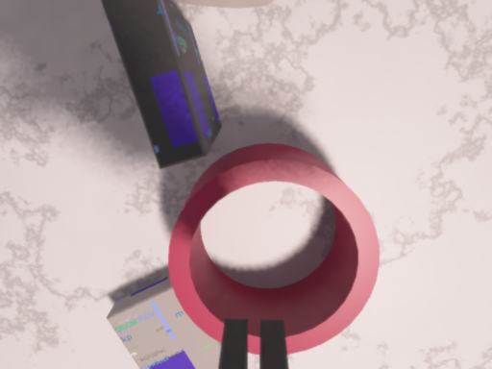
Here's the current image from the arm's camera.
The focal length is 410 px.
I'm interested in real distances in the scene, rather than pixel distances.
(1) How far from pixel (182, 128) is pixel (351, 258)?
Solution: roughly 11 cm
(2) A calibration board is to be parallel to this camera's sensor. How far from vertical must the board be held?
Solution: roughly 76 degrees
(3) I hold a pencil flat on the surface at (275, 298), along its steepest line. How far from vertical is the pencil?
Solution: roughly 0 degrees
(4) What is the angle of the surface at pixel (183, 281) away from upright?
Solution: roughly 90 degrees
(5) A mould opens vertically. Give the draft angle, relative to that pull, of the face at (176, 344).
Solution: roughly 90 degrees
